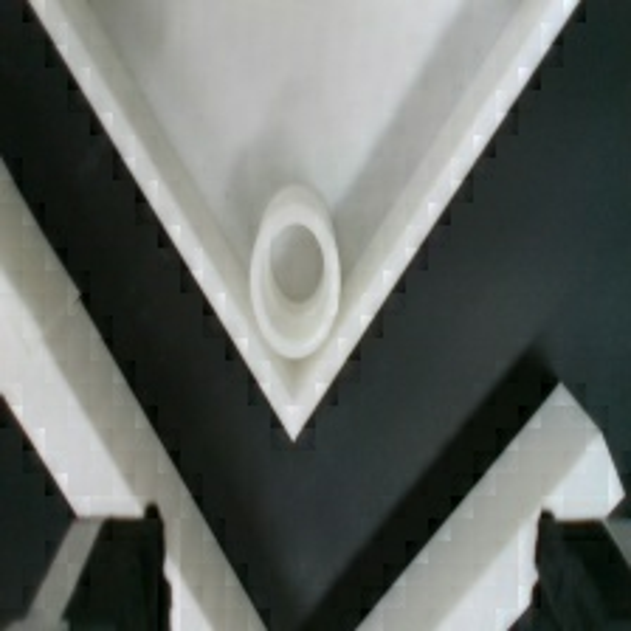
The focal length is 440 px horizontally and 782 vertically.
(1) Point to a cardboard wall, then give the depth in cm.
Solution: I can't tell, because I don't see any cardboard wall.
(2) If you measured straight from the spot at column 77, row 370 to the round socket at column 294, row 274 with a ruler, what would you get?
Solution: 8.7 centimeters
